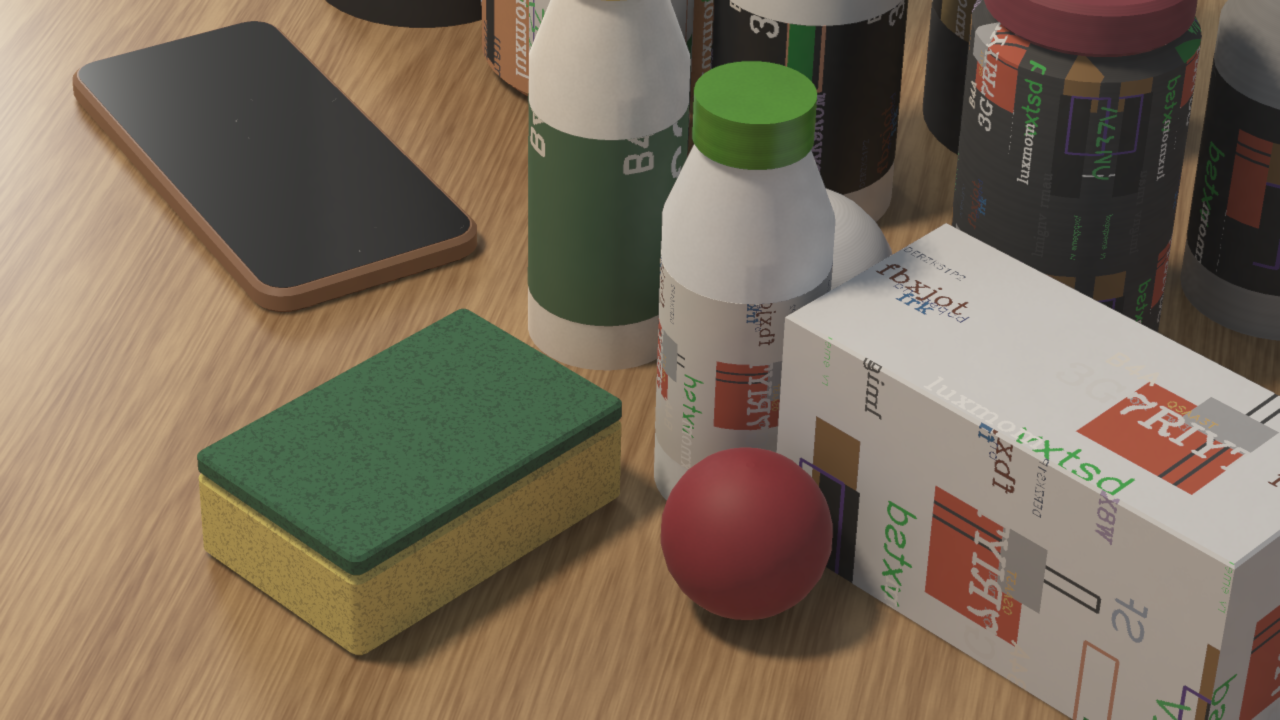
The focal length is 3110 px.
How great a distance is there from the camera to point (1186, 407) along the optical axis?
29.03 inches

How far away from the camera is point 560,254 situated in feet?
2.773

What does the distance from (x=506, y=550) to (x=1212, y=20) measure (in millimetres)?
370

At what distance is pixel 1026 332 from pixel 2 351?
11.45 inches

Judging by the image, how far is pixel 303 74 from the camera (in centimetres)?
97.4

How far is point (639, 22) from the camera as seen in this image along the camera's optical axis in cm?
80.9

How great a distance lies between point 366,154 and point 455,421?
6.73 inches

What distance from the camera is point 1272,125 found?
84.6cm

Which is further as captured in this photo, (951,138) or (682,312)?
(951,138)

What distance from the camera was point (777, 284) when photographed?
766 millimetres

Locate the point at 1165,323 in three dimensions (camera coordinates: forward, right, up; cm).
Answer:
(88.9, 15.0, 1.0)

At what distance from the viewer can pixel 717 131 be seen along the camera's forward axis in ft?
2.462

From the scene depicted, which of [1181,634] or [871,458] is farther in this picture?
[871,458]

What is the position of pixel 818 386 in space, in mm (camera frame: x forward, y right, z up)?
(767, 44, -7)

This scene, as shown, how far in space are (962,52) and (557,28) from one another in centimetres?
17.4

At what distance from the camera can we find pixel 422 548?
29.91 inches
